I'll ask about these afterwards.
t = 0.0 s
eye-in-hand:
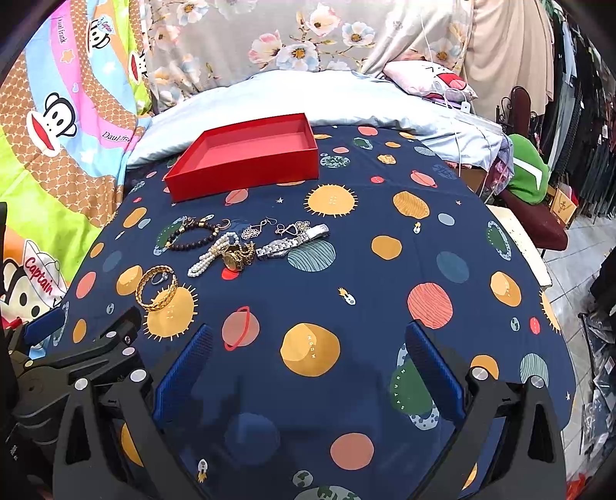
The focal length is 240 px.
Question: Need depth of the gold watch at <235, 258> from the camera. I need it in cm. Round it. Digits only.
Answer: 23

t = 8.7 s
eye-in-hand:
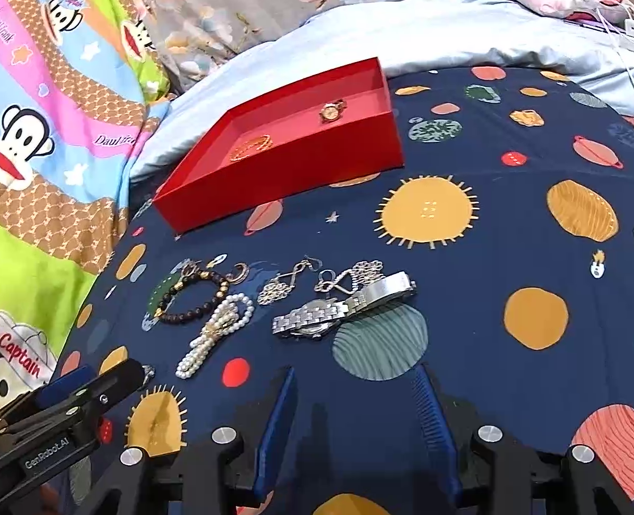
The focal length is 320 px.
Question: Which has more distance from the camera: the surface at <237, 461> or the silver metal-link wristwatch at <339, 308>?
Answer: silver metal-link wristwatch at <339, 308>

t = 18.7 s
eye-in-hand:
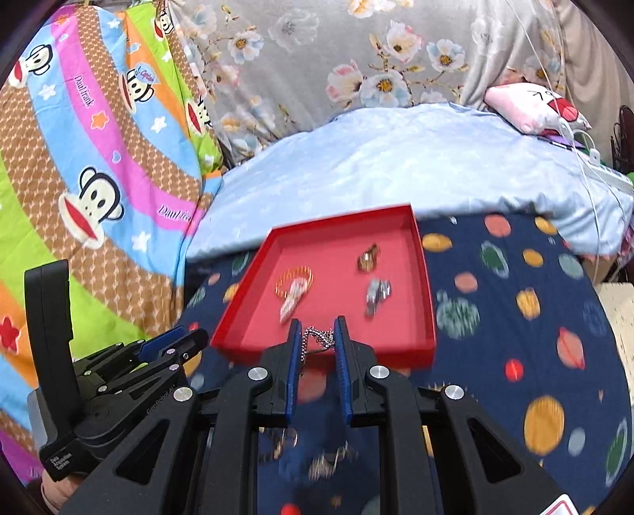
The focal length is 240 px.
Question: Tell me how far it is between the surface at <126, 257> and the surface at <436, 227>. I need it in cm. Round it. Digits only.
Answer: 65

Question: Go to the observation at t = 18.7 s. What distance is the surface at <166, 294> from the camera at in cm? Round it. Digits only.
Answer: 44

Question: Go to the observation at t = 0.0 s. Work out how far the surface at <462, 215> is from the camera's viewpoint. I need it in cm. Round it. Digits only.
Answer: 28

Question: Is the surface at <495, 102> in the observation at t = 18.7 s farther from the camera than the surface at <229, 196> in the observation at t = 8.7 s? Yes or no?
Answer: Yes

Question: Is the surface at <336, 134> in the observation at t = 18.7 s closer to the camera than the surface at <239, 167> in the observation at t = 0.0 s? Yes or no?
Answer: No

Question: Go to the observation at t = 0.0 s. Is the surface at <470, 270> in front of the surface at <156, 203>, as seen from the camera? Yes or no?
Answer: Yes

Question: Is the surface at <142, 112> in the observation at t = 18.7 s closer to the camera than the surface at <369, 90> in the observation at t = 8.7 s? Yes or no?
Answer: No

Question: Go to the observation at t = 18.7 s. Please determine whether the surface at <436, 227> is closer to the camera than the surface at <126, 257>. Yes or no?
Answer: Yes

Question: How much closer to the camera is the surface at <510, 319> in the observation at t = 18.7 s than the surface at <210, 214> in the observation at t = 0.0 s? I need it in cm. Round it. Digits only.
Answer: 11

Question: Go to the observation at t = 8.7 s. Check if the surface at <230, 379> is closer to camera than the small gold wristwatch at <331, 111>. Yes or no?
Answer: Yes

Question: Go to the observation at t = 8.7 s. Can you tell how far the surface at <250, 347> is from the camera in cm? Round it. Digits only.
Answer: 19

